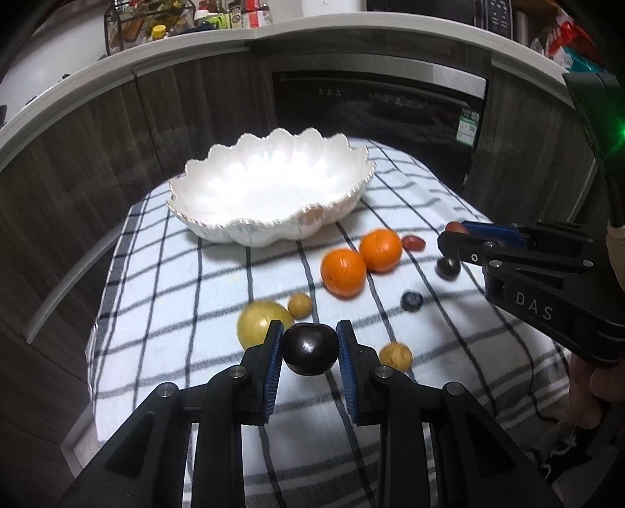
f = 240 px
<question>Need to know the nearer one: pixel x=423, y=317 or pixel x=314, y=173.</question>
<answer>Pixel x=423, y=317</answer>
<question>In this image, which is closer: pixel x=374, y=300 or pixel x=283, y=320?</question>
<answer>Pixel x=283, y=320</answer>
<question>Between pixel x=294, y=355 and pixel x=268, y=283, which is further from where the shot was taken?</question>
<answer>Pixel x=268, y=283</answer>
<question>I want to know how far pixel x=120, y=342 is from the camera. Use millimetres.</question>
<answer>About 194 millimetres</answer>
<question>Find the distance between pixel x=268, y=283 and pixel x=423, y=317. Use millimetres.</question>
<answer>About 160 millimetres</answer>
